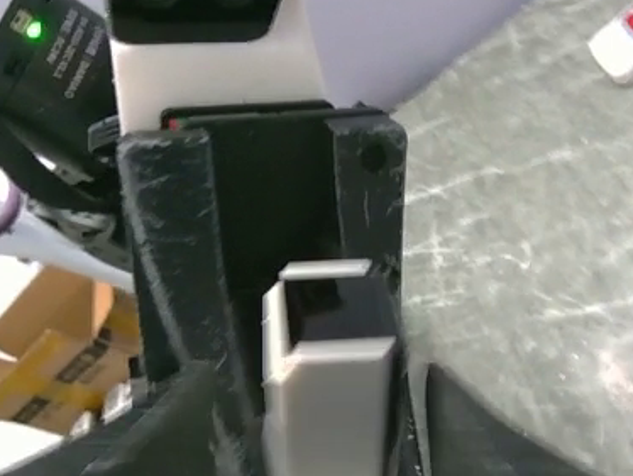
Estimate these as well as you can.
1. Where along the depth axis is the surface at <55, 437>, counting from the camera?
87.4 cm
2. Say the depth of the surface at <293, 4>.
19.2 cm
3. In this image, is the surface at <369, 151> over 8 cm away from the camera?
Yes
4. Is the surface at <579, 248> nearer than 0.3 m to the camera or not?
No
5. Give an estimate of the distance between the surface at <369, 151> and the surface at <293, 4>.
4.7 cm
